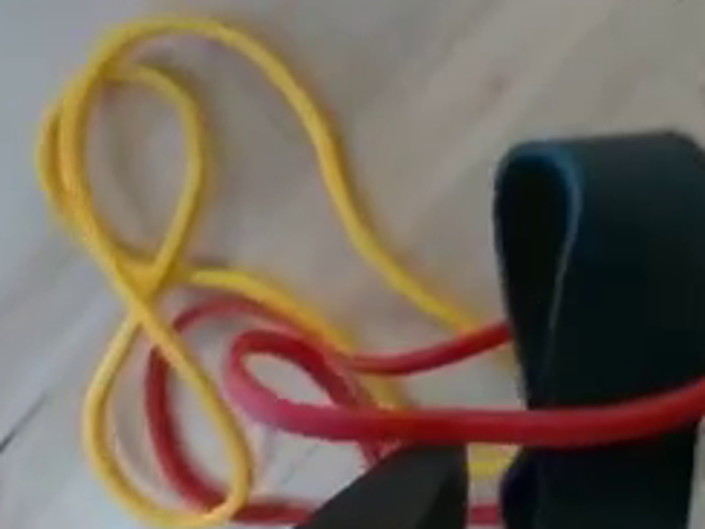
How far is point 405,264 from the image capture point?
126mm

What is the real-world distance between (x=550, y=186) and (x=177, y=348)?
0.065 m

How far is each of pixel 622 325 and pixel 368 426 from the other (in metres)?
0.030

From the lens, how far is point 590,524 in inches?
4.04

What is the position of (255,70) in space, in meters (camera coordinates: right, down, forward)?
(-0.012, -0.025, 0.126)

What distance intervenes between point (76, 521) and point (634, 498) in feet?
0.301

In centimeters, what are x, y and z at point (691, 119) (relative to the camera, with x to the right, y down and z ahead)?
(4.1, -1.8, 11.0)

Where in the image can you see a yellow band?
(163, 235)

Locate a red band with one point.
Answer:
[449, 417]

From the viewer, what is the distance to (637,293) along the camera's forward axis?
0.302 ft

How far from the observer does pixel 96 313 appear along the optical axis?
0.143 m

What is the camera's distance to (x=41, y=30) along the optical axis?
0.134 metres

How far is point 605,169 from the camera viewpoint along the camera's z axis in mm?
90

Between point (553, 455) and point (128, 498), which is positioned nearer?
point (553, 455)

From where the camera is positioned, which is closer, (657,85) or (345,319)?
(657,85)

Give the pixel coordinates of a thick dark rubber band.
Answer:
[613,325]

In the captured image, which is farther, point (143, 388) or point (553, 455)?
point (143, 388)

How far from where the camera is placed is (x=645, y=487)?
101 mm

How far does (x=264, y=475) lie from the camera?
0.142 meters

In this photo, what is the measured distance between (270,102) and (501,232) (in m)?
0.040
